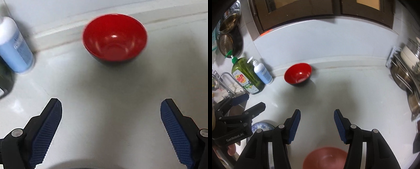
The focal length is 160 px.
The red bowl at pixel (114,40) is at a depth of 13.3 inches.
The red bowl at pixel (114,40) lies at a distance from the point at (19,124) of about 10.3 inches.
Checking the point at (126,128) against the point at (127,55), the one with less depth is the point at (126,128).
Of the pair the point at (175,125) and the point at (185,90), the one farther out is the point at (185,90).
